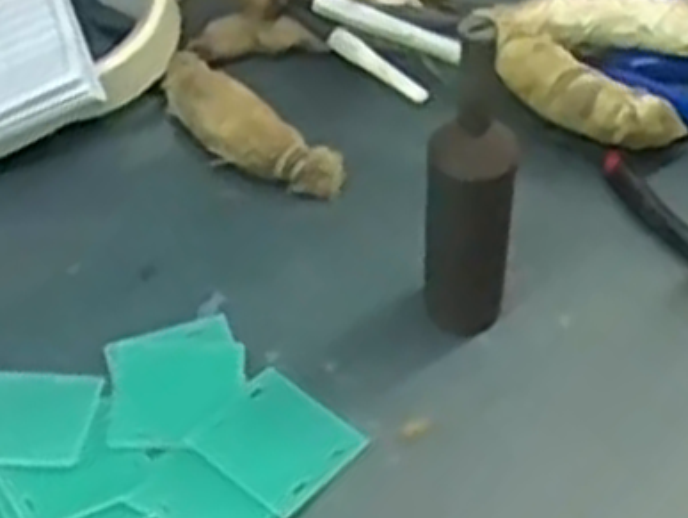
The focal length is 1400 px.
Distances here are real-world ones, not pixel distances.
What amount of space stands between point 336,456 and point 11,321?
13.7 centimetres

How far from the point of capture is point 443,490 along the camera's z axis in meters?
0.48

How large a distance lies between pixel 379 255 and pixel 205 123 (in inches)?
3.50

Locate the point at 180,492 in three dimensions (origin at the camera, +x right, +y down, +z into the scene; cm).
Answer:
(-5.5, 7.8, 47.2)

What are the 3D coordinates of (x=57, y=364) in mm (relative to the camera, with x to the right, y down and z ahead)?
(-104, 39, 518)

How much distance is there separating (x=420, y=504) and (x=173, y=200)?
16.7cm

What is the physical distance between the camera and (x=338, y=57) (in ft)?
1.92

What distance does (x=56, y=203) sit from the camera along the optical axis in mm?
570

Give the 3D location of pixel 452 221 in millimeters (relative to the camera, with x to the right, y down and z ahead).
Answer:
(38, -13, 490)

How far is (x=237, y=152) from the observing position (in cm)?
56.0

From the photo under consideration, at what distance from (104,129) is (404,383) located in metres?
0.18

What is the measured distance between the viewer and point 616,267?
1.758 feet

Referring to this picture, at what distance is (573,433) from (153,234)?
0.601 feet

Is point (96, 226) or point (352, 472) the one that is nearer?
point (352, 472)

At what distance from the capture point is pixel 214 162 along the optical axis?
570 mm

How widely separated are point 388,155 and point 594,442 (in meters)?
0.15

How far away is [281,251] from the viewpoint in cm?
54.6

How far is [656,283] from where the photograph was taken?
1.740 feet

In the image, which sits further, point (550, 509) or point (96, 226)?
point (96, 226)

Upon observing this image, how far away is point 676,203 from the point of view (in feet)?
1.90
